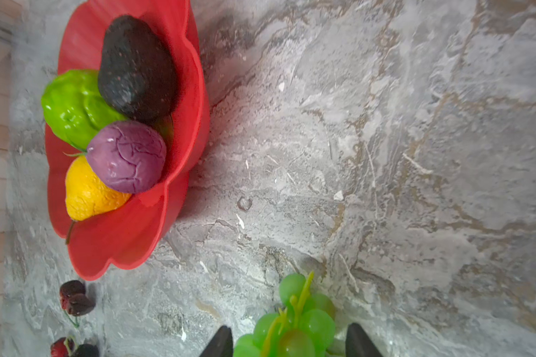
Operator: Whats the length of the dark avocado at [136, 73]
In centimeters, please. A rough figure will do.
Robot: around 8 centimeters
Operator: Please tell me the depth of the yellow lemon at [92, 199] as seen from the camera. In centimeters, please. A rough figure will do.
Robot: around 22 centimeters
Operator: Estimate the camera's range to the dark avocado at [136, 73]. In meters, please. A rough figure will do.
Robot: around 0.18 meters
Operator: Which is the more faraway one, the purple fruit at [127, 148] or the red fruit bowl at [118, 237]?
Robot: the red fruit bowl
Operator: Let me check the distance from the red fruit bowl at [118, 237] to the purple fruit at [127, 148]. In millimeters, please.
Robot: around 89 millimeters
